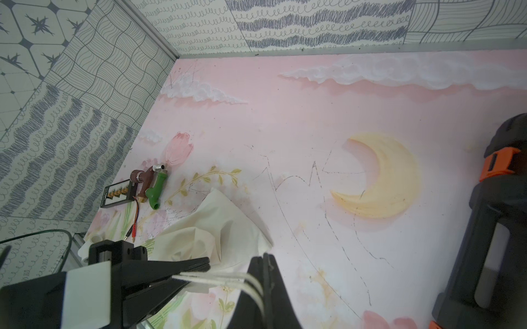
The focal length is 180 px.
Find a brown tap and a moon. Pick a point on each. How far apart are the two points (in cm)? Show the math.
Brown tap: at (140, 176), depth ≈ 56.1 cm
Moon: at (388, 198), depth ≈ 31.6 cm
Difference in the image plane ≈ 58.7 cm
Depth difference = 56.1 - 31.6 = 24.5 cm
Total distance = √(difference in the image plane² + depth difference²) = √(58.7² + 24.5²) = 63.6 cm
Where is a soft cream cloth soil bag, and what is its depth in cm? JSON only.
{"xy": [231, 235], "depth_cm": 38.1}
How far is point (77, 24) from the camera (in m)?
0.55
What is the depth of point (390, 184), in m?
0.32
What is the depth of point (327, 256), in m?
0.32
